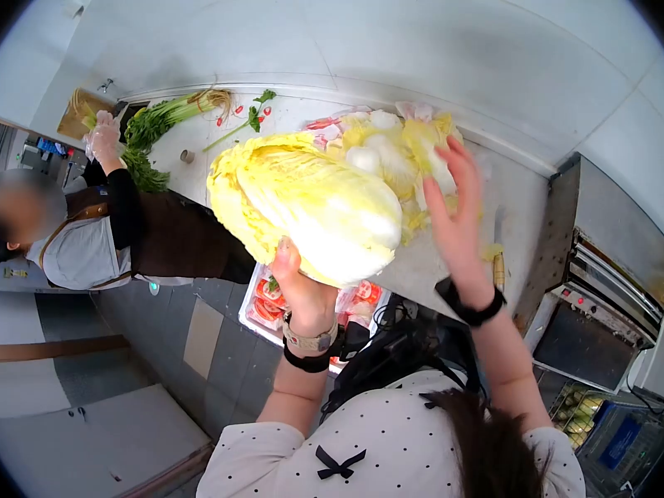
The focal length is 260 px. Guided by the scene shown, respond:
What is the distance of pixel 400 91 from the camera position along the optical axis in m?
0.507

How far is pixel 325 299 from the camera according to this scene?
239mm

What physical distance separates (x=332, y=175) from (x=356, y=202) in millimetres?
24

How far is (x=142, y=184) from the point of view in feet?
2.322

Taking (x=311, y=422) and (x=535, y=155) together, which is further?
(x=535, y=155)

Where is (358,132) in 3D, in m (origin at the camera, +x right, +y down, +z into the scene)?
(0.061, -0.266, 0.536)

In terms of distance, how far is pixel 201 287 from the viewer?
174.2 cm

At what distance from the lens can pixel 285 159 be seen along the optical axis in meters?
0.159

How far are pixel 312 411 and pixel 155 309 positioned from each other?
7.469 ft

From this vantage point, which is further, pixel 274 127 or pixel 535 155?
pixel 274 127

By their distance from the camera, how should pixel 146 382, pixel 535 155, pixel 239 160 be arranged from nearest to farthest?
pixel 239 160, pixel 535 155, pixel 146 382

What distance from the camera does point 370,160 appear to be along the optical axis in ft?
1.641

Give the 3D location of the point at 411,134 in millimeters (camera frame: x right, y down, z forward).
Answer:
(177, -256, 507)

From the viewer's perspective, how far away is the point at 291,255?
0.172 metres

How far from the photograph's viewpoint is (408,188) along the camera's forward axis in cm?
52.3

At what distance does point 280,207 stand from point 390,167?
1.340 ft

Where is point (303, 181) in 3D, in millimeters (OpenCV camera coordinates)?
(-18, -43, 157)

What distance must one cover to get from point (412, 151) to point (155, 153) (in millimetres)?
1022

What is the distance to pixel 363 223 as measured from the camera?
0.172m

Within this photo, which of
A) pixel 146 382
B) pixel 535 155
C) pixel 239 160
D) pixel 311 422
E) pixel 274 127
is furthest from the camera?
pixel 146 382

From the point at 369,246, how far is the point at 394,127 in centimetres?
49.1

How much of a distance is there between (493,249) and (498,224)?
0.066 metres
